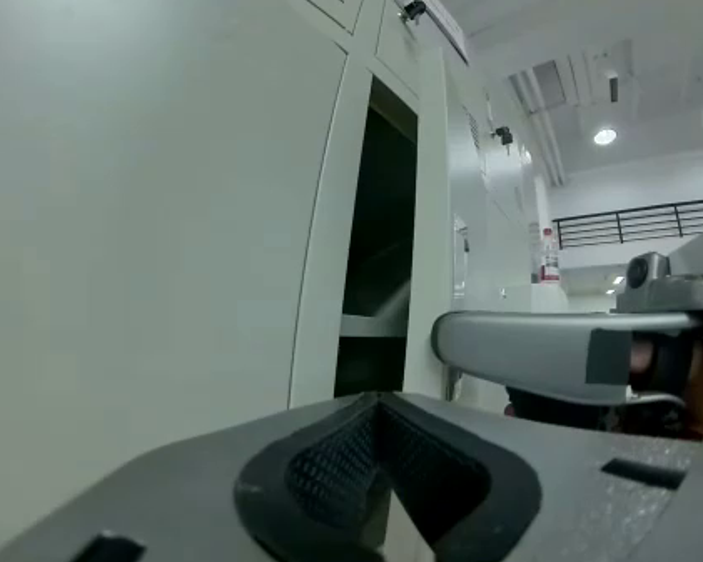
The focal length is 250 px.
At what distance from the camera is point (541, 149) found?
4095mm

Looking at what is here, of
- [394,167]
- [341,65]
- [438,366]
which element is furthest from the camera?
[394,167]

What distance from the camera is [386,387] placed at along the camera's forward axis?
17.7 cm

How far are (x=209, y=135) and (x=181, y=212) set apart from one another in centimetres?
3.9

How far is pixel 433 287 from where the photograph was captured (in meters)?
0.118

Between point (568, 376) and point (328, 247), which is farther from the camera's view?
point (328, 247)

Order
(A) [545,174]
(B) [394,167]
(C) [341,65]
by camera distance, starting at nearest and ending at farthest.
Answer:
(C) [341,65] < (B) [394,167] < (A) [545,174]

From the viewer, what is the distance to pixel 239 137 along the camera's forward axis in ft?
0.358

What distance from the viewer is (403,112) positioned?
223 mm

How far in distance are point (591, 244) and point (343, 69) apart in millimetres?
6798

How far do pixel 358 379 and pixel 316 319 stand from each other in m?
0.054

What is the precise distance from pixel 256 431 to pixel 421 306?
87 millimetres

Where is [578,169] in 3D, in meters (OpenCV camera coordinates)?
(5.439, -2.690, 4.395)

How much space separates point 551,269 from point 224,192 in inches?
36.86

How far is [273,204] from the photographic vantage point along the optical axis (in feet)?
0.405

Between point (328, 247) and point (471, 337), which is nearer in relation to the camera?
point (471, 337)

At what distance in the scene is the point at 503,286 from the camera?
1.204 ft

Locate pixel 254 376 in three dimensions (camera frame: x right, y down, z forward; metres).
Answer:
(-0.046, 0.045, 0.114)

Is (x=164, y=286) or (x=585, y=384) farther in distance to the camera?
(x=164, y=286)

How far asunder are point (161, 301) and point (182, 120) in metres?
0.078

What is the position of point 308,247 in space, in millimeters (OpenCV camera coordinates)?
(-24, -18, 138)

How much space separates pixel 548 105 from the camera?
10.789 feet

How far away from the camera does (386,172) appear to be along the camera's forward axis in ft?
0.663
